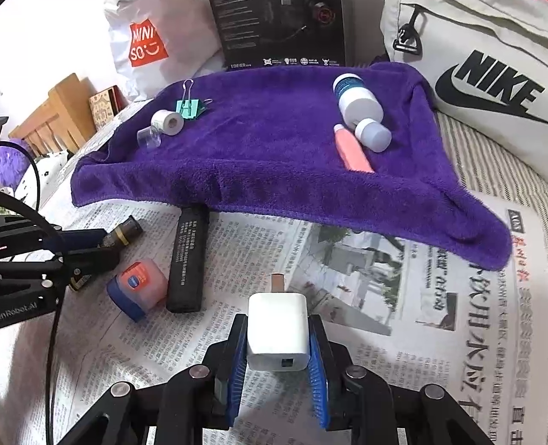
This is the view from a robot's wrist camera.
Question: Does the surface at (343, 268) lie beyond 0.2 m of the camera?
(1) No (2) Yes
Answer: (1) No

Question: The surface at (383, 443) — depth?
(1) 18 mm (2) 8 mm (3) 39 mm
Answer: (3) 39 mm

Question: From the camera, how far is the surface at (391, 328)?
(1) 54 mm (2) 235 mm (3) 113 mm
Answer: (3) 113 mm

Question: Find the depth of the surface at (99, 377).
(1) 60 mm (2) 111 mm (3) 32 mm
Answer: (2) 111 mm

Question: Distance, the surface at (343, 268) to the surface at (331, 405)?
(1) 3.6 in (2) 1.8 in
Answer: (1) 3.6 in

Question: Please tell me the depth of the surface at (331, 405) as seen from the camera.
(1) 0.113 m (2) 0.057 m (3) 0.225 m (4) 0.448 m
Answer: (2) 0.057 m

